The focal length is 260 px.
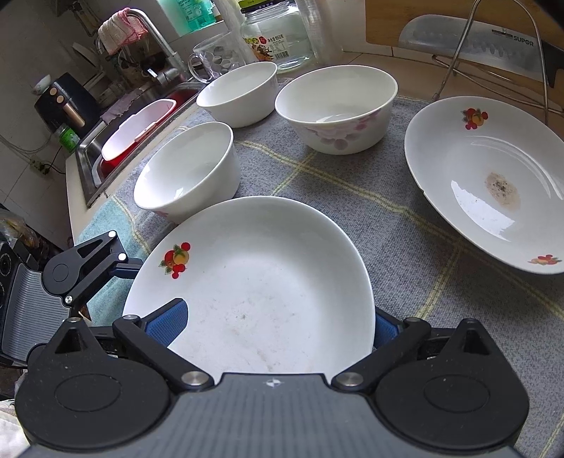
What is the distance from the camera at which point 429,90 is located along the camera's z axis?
23.5cm

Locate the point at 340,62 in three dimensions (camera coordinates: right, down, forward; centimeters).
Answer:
(10.8, -28.5, 33.7)

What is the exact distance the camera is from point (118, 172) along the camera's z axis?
0.40 metres

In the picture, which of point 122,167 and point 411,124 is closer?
point 411,124

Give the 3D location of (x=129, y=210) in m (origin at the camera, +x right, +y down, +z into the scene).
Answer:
(-0.190, -0.041, 0.310)

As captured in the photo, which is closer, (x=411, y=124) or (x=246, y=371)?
(x=246, y=371)

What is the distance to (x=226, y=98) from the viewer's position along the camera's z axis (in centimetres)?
31.9

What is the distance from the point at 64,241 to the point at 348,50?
214.4 cm

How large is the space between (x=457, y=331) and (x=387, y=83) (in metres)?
0.21

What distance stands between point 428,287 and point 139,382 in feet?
0.52

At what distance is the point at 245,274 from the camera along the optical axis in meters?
0.18

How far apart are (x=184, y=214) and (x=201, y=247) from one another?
0.100 feet

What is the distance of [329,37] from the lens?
1.008 feet

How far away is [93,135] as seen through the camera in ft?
2.57

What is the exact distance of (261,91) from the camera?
10.04 inches

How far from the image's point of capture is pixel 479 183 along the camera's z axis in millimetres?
153

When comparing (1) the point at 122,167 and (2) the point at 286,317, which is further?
(1) the point at 122,167

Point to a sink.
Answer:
[88,154]
